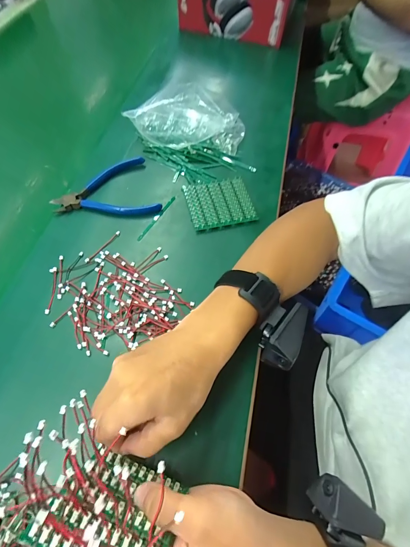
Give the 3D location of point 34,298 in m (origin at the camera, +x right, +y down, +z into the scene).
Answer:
(-0.194, 0.028, 0.335)

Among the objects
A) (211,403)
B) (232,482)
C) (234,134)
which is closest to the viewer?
(232,482)

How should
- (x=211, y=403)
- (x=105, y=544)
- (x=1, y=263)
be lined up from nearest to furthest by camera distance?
1. (x=105, y=544)
2. (x=211, y=403)
3. (x=1, y=263)

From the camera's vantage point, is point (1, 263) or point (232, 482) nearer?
point (232, 482)

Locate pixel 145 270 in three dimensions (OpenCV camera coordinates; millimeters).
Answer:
(-73, -3, 363)

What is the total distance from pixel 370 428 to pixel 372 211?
0.256m

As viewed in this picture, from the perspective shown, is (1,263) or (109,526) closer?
(109,526)

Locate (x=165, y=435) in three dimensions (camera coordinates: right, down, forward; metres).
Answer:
(-0.030, 0.126, 0.231)

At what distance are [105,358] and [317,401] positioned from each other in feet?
1.064

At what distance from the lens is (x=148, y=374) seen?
0.717ft

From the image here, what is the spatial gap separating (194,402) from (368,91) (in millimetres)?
1119

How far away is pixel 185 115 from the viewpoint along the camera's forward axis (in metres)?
0.491

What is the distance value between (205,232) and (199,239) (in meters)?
0.014

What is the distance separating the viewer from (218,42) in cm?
68.0

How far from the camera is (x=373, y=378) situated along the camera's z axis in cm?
33.1

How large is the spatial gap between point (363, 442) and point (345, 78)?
1046mm

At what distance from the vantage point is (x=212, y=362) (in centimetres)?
24.0

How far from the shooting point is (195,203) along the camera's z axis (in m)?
0.418

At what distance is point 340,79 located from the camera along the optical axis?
956mm

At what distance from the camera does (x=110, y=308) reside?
0.335 meters

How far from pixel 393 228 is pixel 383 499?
12.37 inches

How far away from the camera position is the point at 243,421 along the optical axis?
0.284 metres

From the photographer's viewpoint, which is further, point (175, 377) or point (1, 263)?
point (1, 263)
